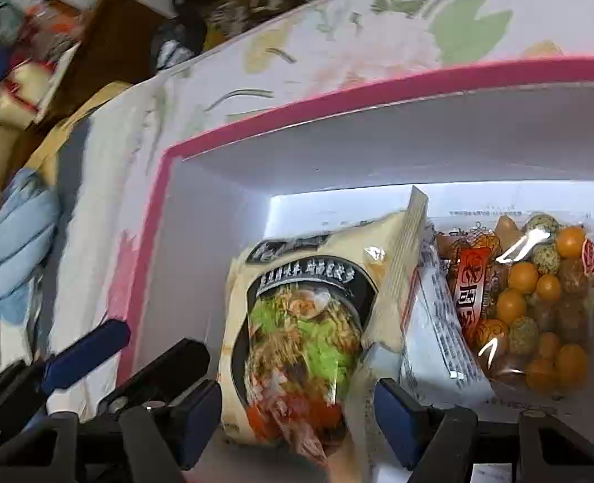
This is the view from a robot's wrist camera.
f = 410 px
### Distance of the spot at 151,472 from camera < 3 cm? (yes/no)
No

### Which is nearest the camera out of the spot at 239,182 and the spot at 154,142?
It looks like the spot at 239,182 is nearer.

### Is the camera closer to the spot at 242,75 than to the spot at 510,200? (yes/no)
No

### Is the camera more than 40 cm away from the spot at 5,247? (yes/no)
Yes

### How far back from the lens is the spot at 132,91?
The depth is 70.6 cm.

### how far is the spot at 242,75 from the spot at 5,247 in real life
My estimate is 62.0 cm.

